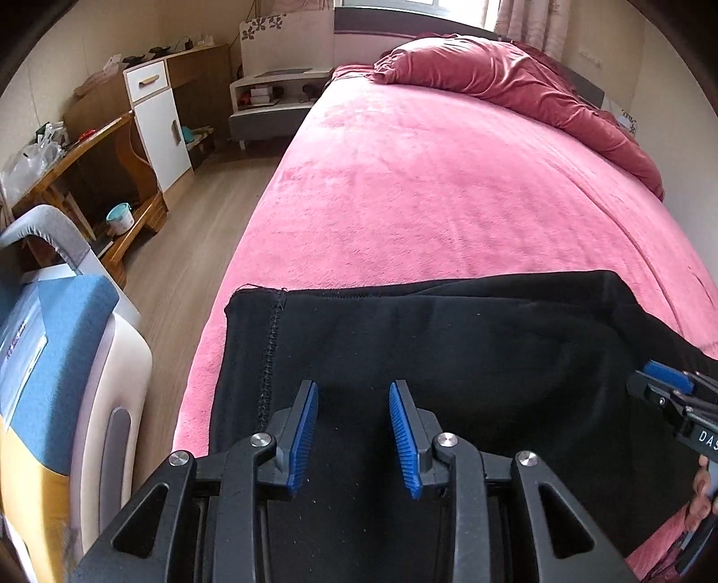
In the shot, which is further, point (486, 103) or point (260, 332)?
point (486, 103)

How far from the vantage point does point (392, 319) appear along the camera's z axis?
0.148 meters

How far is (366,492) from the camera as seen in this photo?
105mm

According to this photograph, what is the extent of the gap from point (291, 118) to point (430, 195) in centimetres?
125.8

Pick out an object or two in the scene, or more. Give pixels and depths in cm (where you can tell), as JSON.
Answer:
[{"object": "wooden desk", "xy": [90, 161]}, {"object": "pink bed", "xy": [426, 192], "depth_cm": 24.3}, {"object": "white cabinet", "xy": [156, 120], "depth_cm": 72.1}, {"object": "crumpled red duvet", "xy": [516, 84]}]

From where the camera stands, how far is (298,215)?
230 millimetres

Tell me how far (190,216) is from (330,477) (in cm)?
117.3

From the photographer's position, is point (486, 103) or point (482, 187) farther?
point (486, 103)

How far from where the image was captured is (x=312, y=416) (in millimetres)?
103

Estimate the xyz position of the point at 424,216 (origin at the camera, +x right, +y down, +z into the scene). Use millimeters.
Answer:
(61, -83, 221)

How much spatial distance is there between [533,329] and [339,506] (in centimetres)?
14.8

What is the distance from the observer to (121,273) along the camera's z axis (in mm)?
719

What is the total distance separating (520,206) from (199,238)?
983mm

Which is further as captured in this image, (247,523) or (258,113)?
(258,113)

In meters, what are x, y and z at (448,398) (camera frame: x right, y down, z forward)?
(0.047, 0.041, 0.128)

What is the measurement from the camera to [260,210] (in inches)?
9.56

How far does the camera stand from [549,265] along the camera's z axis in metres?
0.193

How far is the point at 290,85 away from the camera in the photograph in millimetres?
1115
